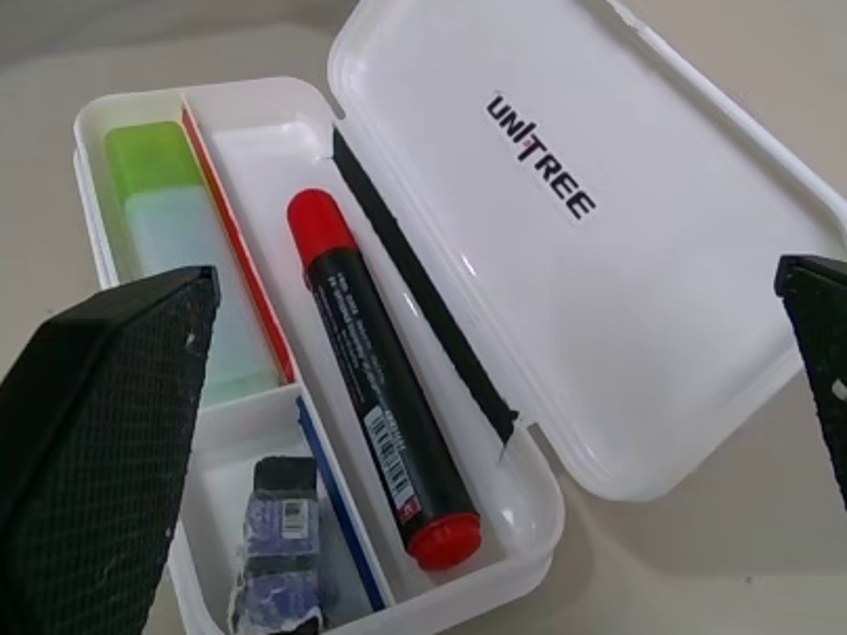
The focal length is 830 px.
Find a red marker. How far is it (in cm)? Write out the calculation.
Pixel: (374, 378)
Endpoints: (349, 392), (412, 364)
Size in pixels = √((412 - 349)² + (392 - 364)²) = 69 px
Physical size ≈ 1.8 cm
Depth = focal length · physical size / size in pixels = 830 · 1.8 / 69 = 21.7 cm
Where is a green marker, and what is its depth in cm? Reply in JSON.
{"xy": [164, 227], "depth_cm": 25.2}
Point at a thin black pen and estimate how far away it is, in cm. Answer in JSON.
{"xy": [420, 294], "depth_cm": 24.6}
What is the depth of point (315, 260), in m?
0.247
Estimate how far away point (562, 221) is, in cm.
22.7
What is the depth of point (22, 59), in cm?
32.4
